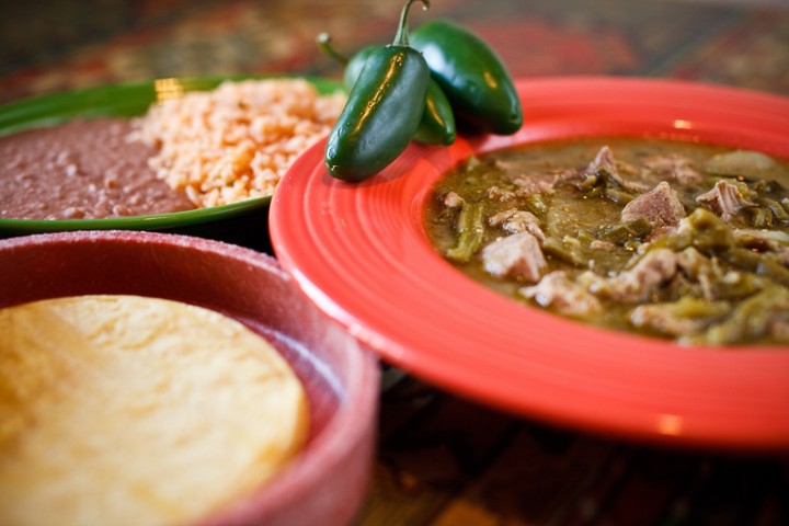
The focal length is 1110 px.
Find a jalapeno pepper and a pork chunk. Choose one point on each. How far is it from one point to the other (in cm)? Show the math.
Jalapeno pepper: pixel (434, 99), depth ≈ 49.9 cm
Pork chunk: pixel (638, 277), depth ≈ 41.0 cm
Difference across the image ≈ 10.7 cm
Depth difference = 49.9 − 41.0 = 8.9 cm
Straight-line distance = √(difference across the image² + depth difference²) = √(10.7² + 8.9²) = 13.9 cm
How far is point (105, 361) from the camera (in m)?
0.387
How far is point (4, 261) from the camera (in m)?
0.415
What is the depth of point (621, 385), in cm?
35.4
